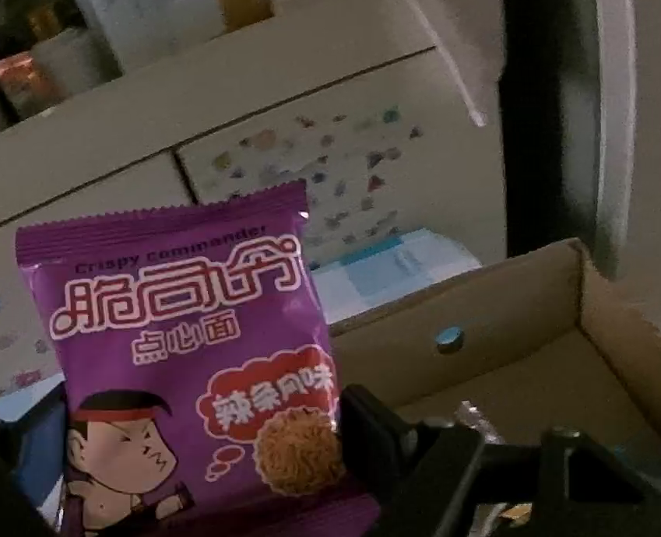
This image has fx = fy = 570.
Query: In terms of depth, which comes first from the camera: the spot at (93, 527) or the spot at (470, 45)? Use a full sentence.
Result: Of the spot at (93, 527) and the spot at (470, 45), nearest the camera position is the spot at (93, 527).
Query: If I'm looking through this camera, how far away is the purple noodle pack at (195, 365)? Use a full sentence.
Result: From the look of it, the purple noodle pack at (195, 365) is 12.3 centimetres from the camera.
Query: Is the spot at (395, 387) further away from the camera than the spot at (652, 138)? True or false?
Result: False
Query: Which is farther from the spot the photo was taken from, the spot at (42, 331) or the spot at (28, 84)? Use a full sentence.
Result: When the spot at (42, 331) and the spot at (28, 84) are compared by camera distance, the farther is the spot at (42, 331).
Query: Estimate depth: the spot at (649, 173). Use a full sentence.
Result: Measured from the camera, the spot at (649, 173) is 44.0 centimetres away.
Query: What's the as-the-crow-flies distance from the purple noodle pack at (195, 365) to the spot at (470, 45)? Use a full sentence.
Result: Taking depth into account, the purple noodle pack at (195, 365) and the spot at (470, 45) are 35.9 centimetres apart.
